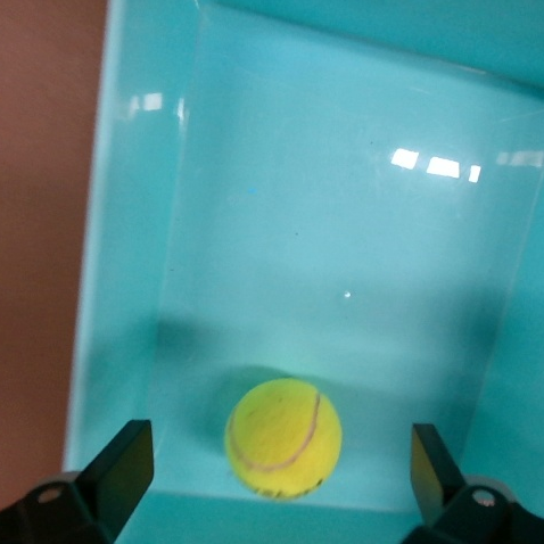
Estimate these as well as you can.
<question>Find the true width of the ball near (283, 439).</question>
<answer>About 6.1 cm, judging by the image.</answer>
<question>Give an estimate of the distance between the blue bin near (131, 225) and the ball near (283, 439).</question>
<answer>approx 12.6 cm</answer>
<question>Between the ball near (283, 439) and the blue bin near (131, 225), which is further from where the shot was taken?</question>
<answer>The ball is the more distant one.</answer>
